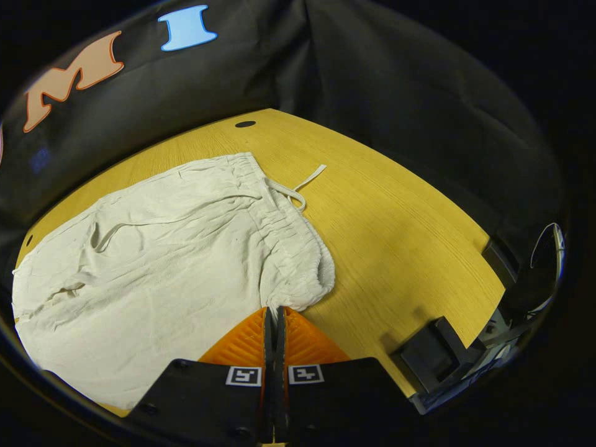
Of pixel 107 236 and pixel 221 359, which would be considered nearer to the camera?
pixel 221 359

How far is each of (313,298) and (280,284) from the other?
0.113ft

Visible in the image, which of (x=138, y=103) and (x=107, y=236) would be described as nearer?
(x=107, y=236)

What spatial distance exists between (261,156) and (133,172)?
0.309m

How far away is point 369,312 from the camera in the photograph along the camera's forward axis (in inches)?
5.86

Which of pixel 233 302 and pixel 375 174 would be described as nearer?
pixel 233 302

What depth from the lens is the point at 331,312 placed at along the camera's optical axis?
0.151 meters

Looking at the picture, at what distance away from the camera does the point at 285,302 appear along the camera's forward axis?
14.8 centimetres

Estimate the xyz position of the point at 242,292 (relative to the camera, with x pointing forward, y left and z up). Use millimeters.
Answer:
(159, 47, -68)

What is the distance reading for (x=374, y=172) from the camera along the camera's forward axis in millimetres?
292

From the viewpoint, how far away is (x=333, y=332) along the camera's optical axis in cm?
13.8

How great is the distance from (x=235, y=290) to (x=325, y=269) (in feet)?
0.270

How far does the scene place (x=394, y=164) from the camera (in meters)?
0.311

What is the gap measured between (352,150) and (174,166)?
345mm

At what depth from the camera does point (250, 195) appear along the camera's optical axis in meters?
0.241

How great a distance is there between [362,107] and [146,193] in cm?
73.6

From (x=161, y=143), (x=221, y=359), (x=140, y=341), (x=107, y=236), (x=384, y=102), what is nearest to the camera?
(x=221, y=359)

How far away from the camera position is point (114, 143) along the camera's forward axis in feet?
1.049

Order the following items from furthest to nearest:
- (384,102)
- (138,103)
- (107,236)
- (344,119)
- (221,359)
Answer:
(344,119) → (384,102) → (138,103) → (107,236) → (221,359)

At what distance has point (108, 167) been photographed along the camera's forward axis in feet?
1.179

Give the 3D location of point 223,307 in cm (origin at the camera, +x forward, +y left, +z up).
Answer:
(14.9, 6.3, -8.3)

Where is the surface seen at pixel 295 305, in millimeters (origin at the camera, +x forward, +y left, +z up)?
(145, 1, -74)

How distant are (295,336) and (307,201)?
0.593 ft
